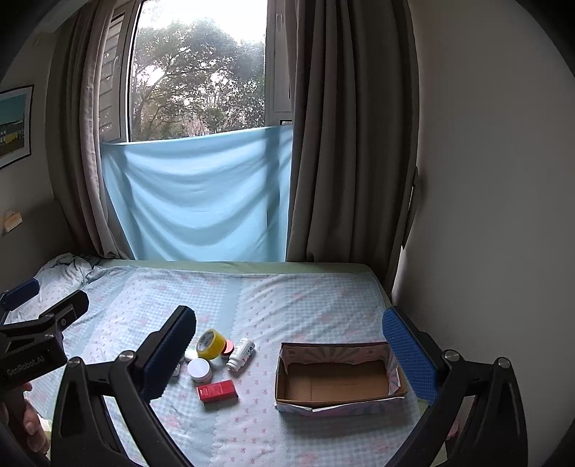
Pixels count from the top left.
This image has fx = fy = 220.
Query: Estimate the camera's range to point [100, 240]. Round it.
Result: Approx. 96 cm
Query: I'm trying to tell which is farther from the camera, point [274, 264] or point [196, 222].
Result: Point [196, 222]
Query: camera to point [173, 162] distance pls
Round it.
Result: Approx. 102 cm
Query: Distance, point [173, 162] to point [274, 264]? Round it.
Result: Approx. 78 cm
